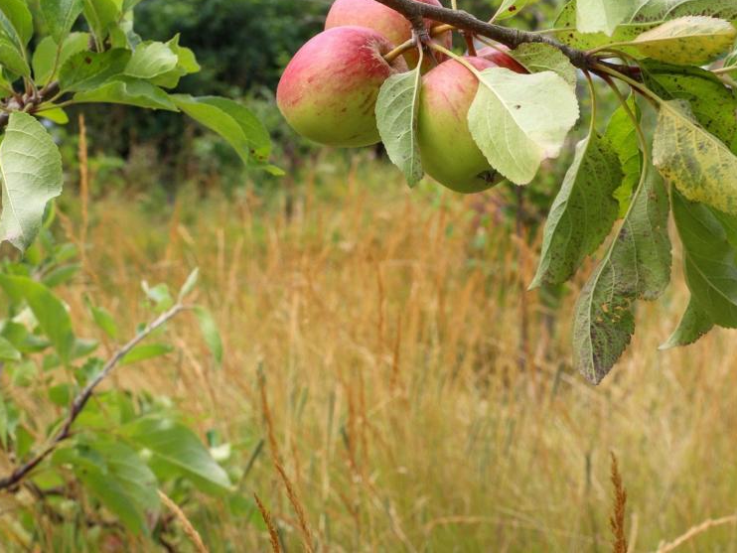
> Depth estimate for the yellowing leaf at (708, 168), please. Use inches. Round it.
24 inches.
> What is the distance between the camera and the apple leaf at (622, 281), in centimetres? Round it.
64 centimetres.
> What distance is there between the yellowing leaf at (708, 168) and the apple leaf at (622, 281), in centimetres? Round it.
7 centimetres.
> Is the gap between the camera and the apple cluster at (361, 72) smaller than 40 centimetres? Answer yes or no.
No.
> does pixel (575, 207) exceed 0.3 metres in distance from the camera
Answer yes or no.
Yes.
